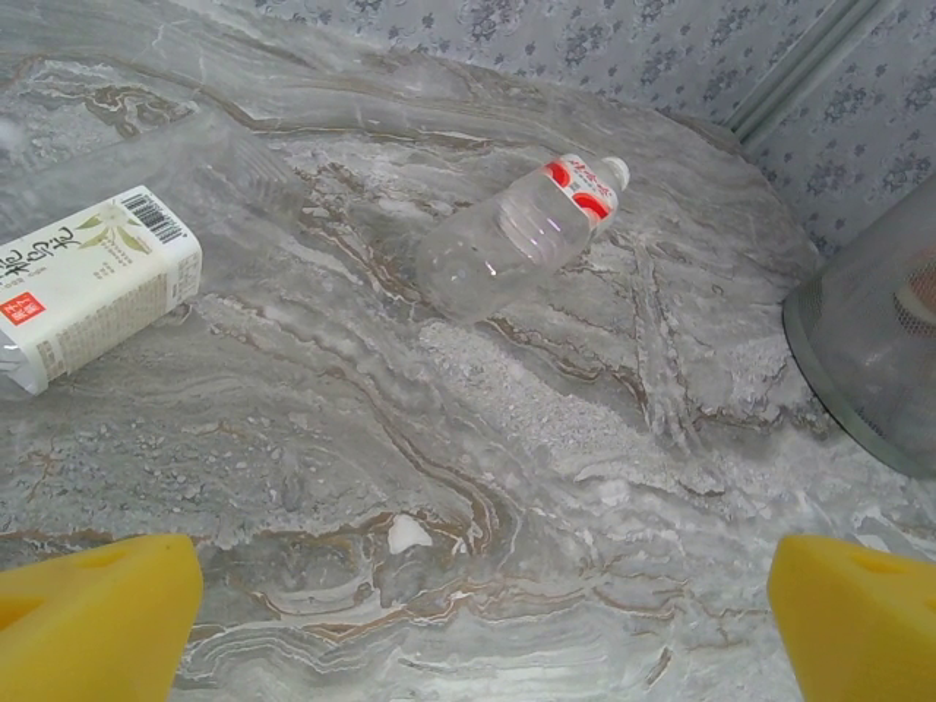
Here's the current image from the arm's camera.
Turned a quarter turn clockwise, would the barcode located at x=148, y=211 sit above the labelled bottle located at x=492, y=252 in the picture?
Yes.
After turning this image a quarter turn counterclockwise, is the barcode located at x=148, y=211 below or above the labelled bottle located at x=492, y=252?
Below.
